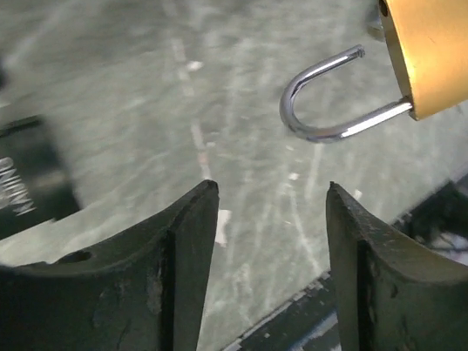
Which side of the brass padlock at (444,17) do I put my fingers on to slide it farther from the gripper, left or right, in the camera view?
left
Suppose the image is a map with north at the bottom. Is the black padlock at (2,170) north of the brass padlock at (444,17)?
yes
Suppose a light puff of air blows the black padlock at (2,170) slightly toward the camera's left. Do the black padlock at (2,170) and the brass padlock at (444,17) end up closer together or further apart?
further apart
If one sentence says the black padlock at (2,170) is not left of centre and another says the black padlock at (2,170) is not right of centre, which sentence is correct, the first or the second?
the second
